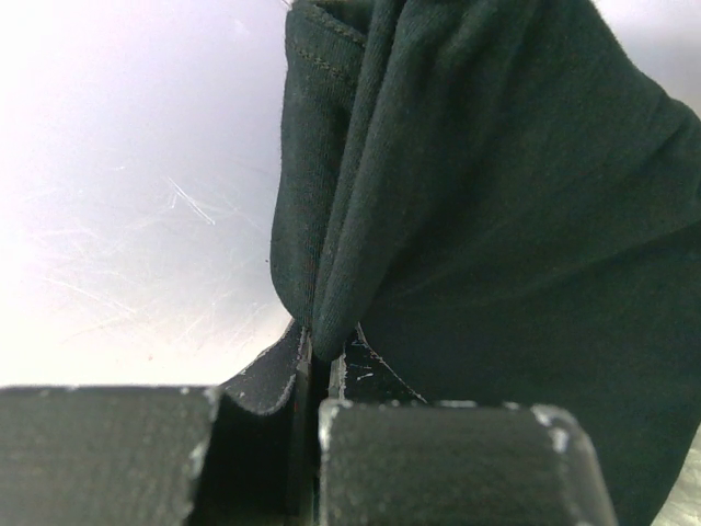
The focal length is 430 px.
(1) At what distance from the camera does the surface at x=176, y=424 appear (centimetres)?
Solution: 3.2 centimetres.
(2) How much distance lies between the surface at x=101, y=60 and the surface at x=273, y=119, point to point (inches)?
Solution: 4.8 inches.
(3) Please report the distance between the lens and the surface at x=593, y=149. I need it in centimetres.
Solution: 17.1 centimetres.
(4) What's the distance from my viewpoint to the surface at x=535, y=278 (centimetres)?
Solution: 19.1 centimetres.
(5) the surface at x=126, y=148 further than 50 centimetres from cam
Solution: No.
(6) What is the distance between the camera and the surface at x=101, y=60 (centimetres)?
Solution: 23.2 centimetres.
